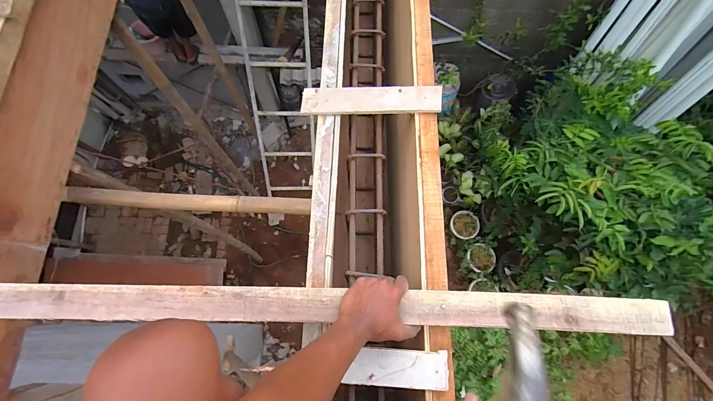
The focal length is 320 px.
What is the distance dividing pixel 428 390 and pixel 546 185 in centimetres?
165.8

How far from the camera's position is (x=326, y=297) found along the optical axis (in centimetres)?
56.1

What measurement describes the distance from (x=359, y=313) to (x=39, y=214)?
1.013m

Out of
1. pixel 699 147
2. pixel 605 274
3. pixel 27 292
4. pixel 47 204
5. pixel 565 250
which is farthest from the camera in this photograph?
pixel 565 250

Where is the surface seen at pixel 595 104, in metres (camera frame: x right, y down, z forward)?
(1.636, -0.660, 2.194)

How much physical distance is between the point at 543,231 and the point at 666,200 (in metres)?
0.675

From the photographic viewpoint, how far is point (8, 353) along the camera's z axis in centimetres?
81.6

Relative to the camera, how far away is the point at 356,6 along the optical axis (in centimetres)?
88.5

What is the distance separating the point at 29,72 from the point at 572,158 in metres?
2.482

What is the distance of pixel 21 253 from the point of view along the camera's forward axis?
874 millimetres

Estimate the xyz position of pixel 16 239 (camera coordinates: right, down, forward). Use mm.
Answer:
(-907, 104, 854)

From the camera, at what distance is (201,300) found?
0.557m

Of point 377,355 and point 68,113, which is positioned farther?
point 68,113

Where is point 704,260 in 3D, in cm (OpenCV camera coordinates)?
(190.8, 32.8, 175.6)

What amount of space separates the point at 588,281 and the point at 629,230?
46.7cm

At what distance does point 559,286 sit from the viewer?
7.541 feet

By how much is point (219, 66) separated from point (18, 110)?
176.9 cm

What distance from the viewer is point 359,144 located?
102.9 cm

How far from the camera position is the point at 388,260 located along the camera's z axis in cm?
108.6

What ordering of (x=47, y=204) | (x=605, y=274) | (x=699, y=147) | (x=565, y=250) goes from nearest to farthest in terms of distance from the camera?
1. (x=47, y=204)
2. (x=699, y=147)
3. (x=605, y=274)
4. (x=565, y=250)

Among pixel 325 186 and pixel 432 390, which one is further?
pixel 325 186

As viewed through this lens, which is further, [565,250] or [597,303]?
[565,250]

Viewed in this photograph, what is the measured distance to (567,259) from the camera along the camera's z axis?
89.65 inches
